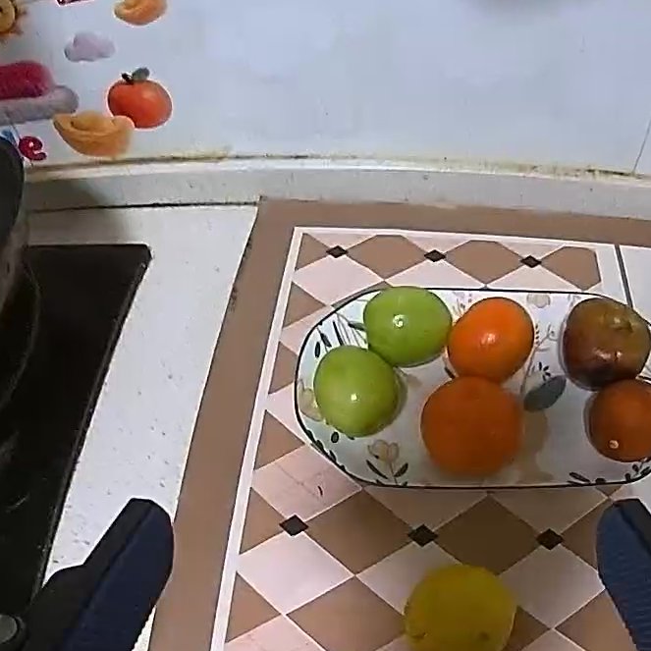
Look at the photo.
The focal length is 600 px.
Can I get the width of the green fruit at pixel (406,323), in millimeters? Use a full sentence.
The green fruit at pixel (406,323) measures 58mm across.
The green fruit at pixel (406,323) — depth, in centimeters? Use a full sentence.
Along the camera's viewing axis, the green fruit at pixel (406,323) is 39.7cm out.
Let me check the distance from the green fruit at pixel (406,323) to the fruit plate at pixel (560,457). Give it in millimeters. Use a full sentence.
In the real scene, the green fruit at pixel (406,323) and the fruit plate at pixel (560,457) are separated by 138mm, point to point.
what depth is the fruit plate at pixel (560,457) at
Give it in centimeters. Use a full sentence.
The z-distance from the camera to the fruit plate at pixel (560,457) is 38.7cm.
